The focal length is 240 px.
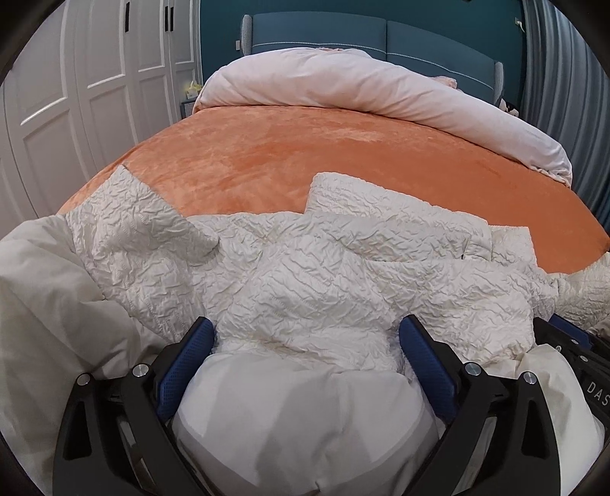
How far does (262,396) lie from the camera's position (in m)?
0.066

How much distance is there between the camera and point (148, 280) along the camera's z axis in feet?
0.334

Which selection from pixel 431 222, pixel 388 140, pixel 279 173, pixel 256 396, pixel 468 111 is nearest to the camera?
pixel 256 396

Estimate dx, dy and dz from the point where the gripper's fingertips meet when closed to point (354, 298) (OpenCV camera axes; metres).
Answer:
(0.022, -0.015, -0.026)

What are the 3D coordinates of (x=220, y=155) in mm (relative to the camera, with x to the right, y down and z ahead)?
(-137, -160, 335)

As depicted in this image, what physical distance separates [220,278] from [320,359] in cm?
7.4

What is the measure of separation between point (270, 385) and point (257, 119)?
0.604 meters

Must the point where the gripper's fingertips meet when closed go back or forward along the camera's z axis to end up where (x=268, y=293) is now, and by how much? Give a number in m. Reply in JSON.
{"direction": "back", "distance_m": 0.026}

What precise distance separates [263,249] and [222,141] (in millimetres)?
356

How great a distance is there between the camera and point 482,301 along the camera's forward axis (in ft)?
0.349

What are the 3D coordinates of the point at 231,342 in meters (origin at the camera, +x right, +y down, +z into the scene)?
(-0.035, 0.041, 0.102)

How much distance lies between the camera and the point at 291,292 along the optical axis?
104 millimetres

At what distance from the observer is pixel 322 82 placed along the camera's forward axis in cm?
58.9

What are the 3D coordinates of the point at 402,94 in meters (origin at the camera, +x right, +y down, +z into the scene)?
(0.293, -0.492, 0.551)

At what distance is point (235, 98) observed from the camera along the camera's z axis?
65.5 cm

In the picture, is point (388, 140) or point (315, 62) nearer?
point (388, 140)

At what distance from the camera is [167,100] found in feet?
3.584

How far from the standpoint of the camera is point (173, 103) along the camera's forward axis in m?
1.167

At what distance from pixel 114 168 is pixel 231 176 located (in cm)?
29.3

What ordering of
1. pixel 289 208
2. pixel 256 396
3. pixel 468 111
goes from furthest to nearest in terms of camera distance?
pixel 468 111, pixel 289 208, pixel 256 396

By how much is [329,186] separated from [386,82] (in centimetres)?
65.4

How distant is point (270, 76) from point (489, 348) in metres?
0.838

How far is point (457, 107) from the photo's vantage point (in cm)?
51.1

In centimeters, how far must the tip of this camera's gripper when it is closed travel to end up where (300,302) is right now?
3.1

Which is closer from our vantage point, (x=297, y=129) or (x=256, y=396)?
(x=256, y=396)

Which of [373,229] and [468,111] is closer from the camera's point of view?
[373,229]

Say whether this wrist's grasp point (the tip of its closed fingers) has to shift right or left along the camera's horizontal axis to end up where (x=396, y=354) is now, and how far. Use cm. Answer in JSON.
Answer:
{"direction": "right", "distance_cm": 4.4}
